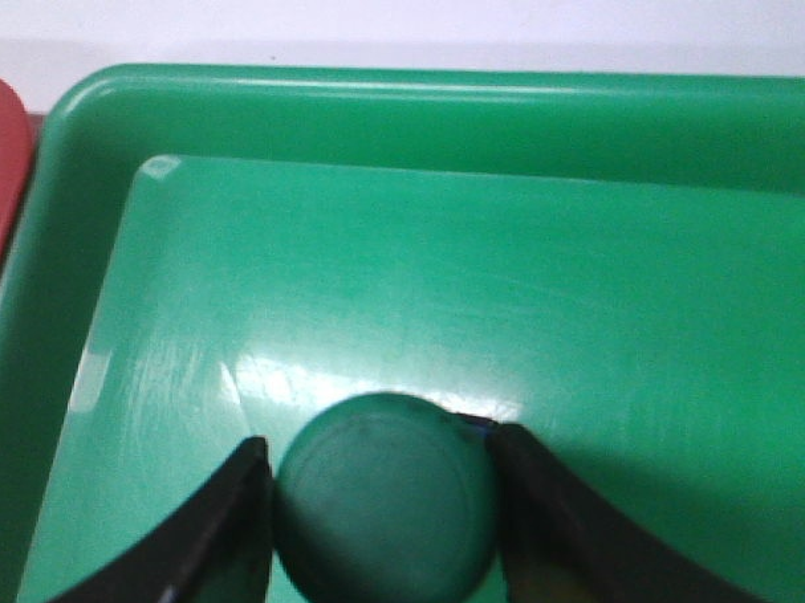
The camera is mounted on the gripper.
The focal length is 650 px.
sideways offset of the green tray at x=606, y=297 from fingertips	6.0 centimetres right
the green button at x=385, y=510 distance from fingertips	2.0 centimetres
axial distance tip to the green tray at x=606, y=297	6.6 centimetres
